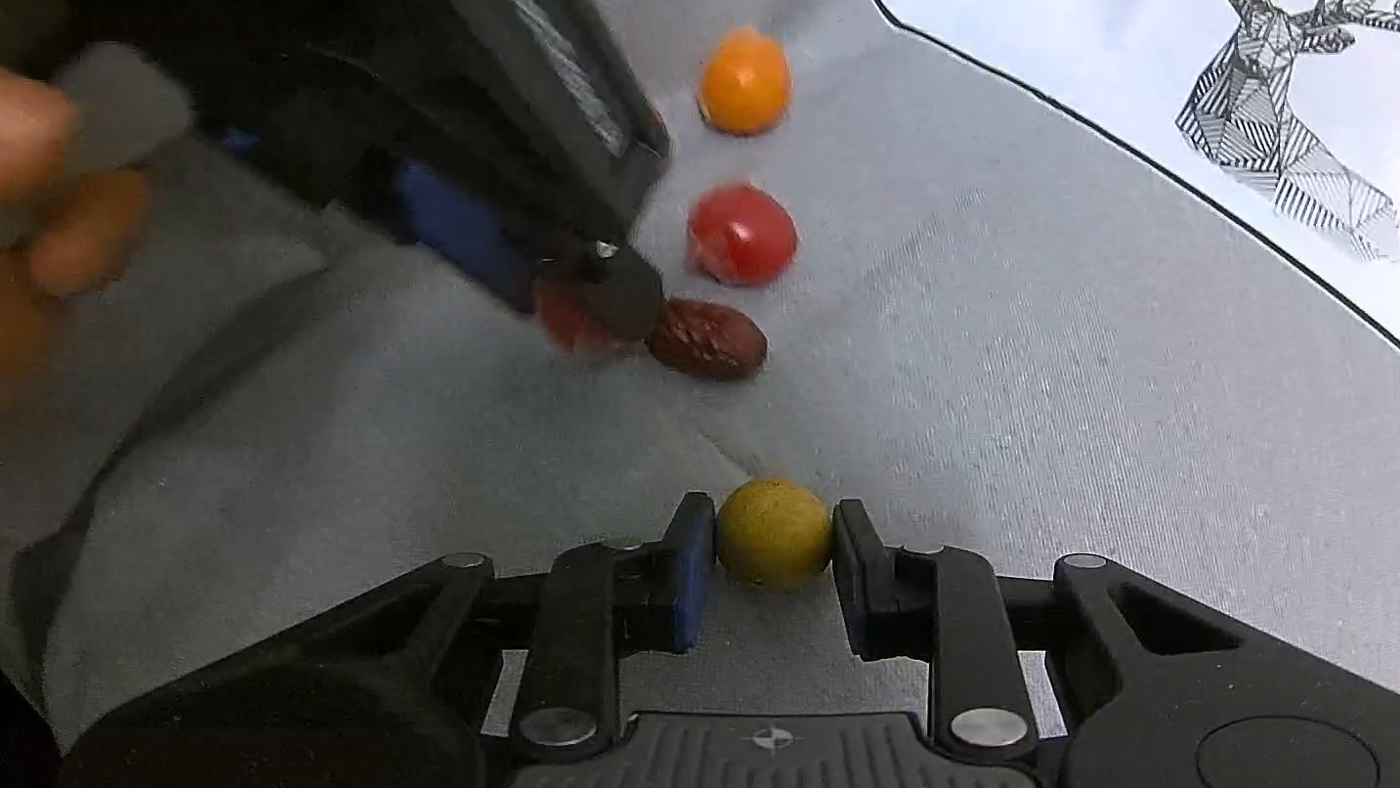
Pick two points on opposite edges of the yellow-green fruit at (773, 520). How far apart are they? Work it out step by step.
Actual size ≈ 2.1 cm
Edge pixels: (771, 589), (775, 478)
Size in the image = sqrt((775 - 771)^2 + (589 - 478)^2) = 111 px
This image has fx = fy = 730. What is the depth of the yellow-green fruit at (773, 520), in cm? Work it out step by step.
Depth = focal length * actual size / size in the image = 730 * 2.1 / 111 = 13.8 cm
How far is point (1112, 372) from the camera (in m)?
0.209
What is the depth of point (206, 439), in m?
0.185
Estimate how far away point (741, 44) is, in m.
0.259
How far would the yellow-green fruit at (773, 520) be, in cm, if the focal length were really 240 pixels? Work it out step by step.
Depth = focal length * actual size / size in the image = 240 * 2.1 / 111 = 4.5 cm
